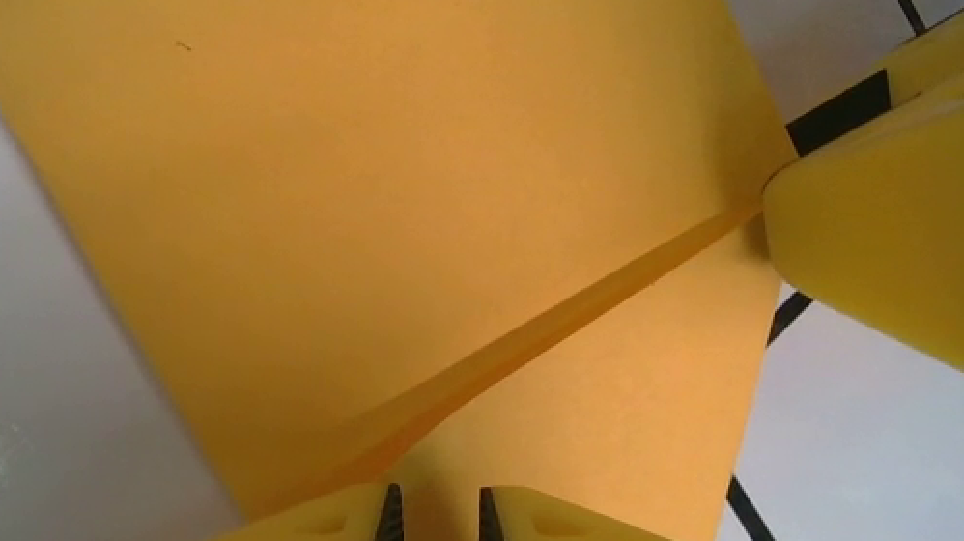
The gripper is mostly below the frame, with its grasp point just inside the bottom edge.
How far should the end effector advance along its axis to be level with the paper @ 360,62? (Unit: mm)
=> 36
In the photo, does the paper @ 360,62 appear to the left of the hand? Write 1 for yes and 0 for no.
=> 1
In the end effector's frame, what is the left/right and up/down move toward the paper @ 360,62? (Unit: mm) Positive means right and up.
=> -11, 48
